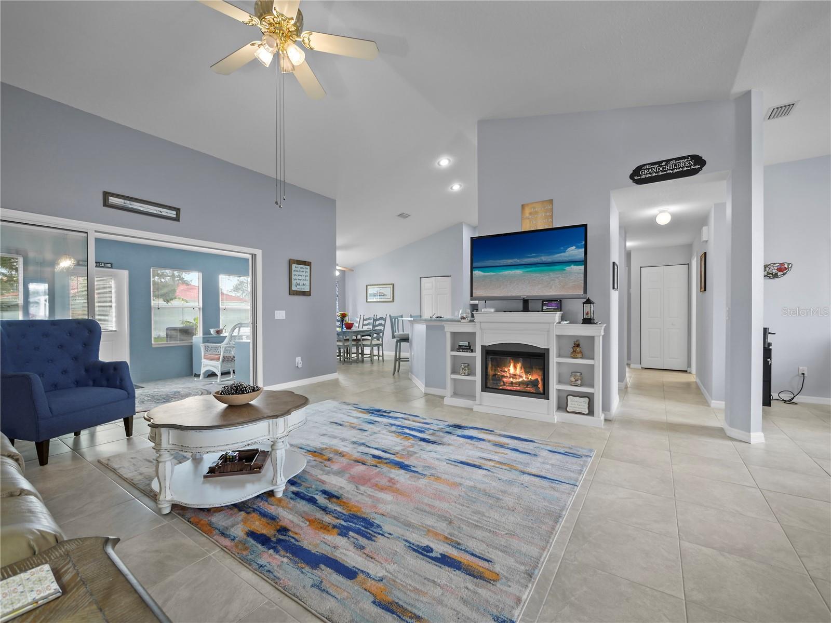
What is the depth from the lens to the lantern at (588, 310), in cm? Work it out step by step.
Edges: (589, 297), (588, 324)
Actual span across the line of sight ≈ 27.8 cm
Apparent span = sqrt((589 - 588)^2 + (324 - 297)^2) = 27 px
Focal length ≈ 340 px
Depth = focal length * actual span / apparent span = 340 * 27.8 / 27 = 350.1 cm
